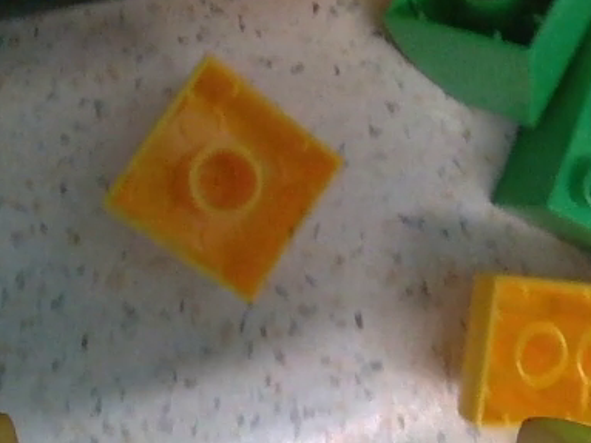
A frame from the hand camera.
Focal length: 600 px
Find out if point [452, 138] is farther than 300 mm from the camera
nope
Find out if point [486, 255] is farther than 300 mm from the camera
nope
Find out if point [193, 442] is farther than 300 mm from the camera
nope
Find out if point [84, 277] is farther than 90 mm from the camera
yep
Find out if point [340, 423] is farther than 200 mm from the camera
nope
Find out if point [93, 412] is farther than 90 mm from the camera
yep
